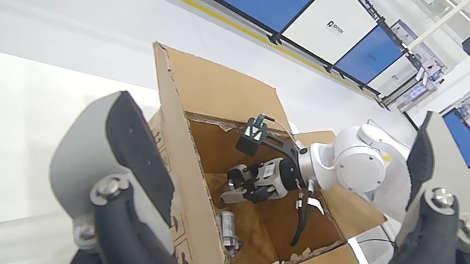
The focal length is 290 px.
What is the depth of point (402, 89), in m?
5.630
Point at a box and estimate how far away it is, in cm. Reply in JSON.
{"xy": [209, 101], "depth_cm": 47.5}
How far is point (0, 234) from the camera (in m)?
0.314
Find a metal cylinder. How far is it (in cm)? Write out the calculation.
Pixel: (225, 218)
Edges: (223, 211), (234, 256)
Span in pixels = sqrt((234 - 223)^2 + (256 - 211)^2) = 46 px
True span: about 7.3 cm
Distance from the camera = focal length * true span / span in pixels = 290 * 7.3 / 46 = 46.0 cm
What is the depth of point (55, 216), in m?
0.367
